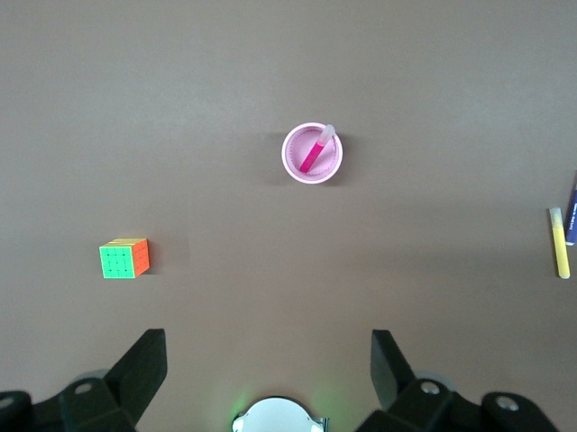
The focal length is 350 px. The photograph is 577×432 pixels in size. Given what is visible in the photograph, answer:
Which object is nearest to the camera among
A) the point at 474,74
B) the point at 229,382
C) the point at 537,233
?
the point at 474,74

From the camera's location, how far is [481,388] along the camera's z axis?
26.83 inches

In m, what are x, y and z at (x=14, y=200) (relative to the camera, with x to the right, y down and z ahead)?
(-0.536, -0.038, 0.672)

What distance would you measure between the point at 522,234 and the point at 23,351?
3.353ft

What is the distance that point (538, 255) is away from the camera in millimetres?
623

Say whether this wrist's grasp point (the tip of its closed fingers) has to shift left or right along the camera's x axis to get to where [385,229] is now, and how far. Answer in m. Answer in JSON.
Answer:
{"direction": "right", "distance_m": 0.181}

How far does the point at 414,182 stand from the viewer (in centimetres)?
61.4

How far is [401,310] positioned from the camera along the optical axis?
662 mm

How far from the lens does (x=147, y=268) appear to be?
67.0 cm

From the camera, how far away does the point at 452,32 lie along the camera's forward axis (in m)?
0.561

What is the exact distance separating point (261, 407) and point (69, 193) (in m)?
0.567

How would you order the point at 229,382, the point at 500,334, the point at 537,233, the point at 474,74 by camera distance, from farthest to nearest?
1. the point at 229,382
2. the point at 500,334
3. the point at 537,233
4. the point at 474,74

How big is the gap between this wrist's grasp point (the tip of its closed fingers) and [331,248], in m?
0.491

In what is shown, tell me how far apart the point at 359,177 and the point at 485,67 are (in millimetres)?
270

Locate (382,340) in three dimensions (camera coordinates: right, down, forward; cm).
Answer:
(3.6, 4.8, 13.8)

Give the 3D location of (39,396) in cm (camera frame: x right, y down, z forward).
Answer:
(-55.1, 38.8, 75.9)

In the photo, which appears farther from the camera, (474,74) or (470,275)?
(470,275)

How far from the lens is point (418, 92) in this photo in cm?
58.3

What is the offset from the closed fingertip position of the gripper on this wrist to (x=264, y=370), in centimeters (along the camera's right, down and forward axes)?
(-4.3, 24.5, 54.4)

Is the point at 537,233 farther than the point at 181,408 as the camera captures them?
No

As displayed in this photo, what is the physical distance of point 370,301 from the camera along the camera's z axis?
0.663 metres

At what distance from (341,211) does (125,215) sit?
1.335 feet

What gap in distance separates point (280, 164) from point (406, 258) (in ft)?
0.942

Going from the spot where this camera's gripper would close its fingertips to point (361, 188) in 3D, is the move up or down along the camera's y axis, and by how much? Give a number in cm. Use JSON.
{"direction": "up", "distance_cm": 11.8}

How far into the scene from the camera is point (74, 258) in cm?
68.8

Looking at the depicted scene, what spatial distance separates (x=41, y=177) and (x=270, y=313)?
51.1cm

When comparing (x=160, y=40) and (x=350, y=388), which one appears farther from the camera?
(x=350, y=388)
